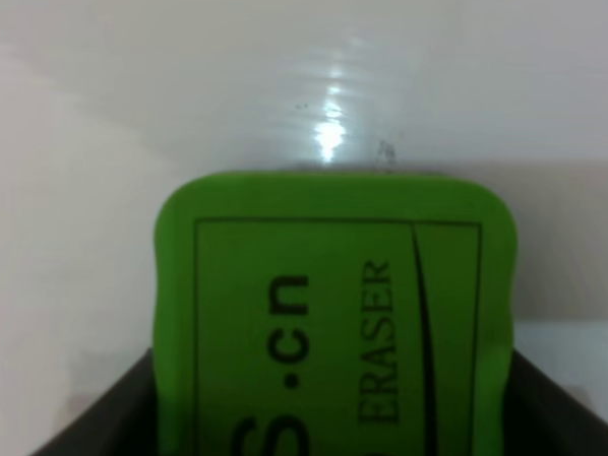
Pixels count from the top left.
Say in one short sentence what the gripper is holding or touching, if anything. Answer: The gripper appears to be holding a green eraser.
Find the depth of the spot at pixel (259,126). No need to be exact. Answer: 12 centimeters
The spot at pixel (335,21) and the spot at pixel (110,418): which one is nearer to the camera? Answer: The spot at pixel (110,418)
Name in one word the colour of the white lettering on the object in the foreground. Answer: Black
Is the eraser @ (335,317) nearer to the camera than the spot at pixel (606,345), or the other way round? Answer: The eraser @ (335,317)
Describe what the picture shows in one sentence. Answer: A green board eraser with black lettering is seen close up against a glossy, pale surface with a bright reflection on it.
